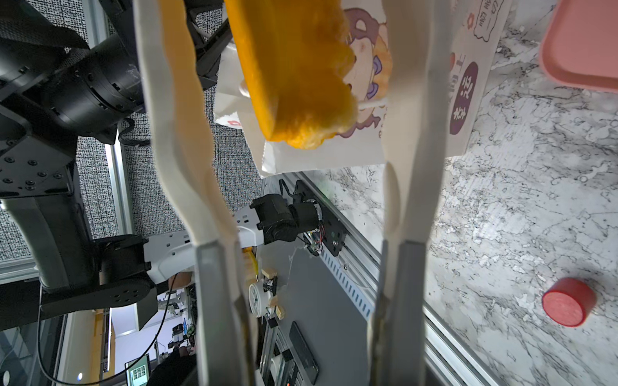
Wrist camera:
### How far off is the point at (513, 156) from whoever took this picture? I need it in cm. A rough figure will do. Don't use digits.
twenty-seven centimetres

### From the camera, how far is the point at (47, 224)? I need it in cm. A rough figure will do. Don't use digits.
twenty-nine centimetres

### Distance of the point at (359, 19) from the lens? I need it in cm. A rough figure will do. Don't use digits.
seventeen centimetres

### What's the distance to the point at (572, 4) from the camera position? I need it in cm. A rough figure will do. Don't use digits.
twenty-two centimetres

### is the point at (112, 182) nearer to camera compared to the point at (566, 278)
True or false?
false

